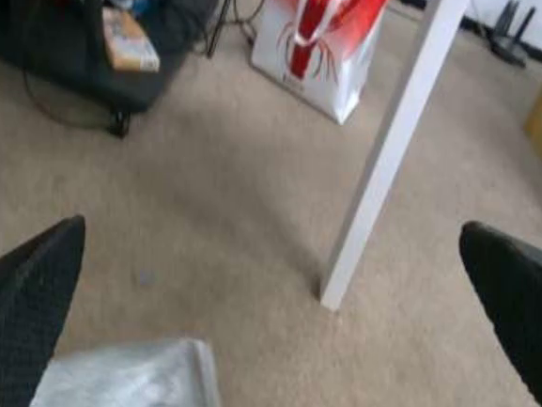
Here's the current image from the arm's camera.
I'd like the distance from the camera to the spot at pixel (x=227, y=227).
79.0 cm.
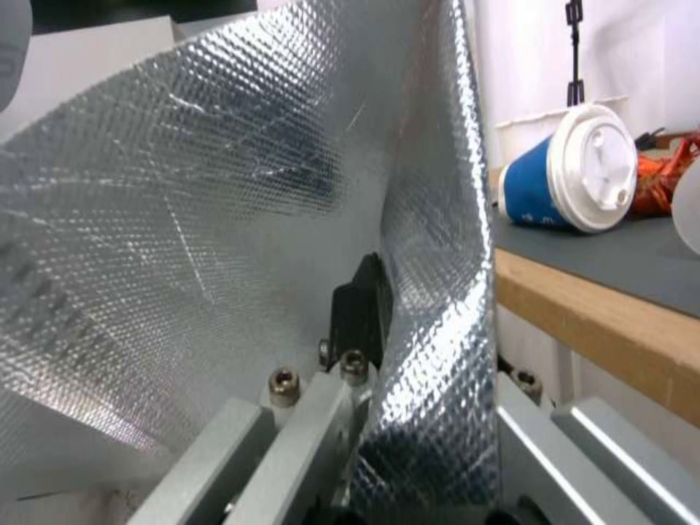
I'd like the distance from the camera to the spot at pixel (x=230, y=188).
13.8 cm.
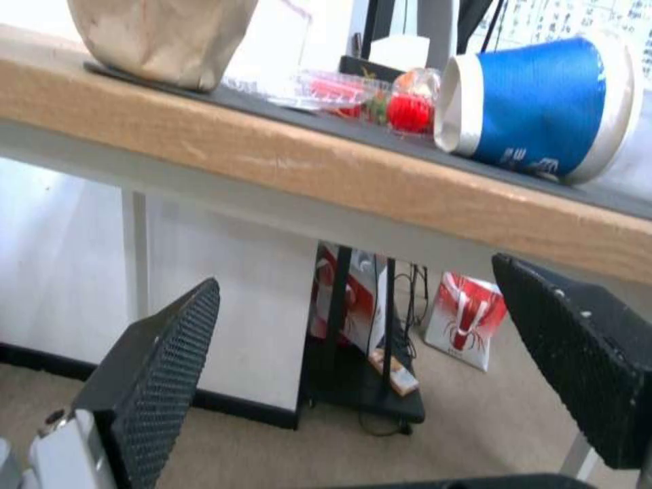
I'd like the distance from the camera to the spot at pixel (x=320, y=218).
17.7 cm.
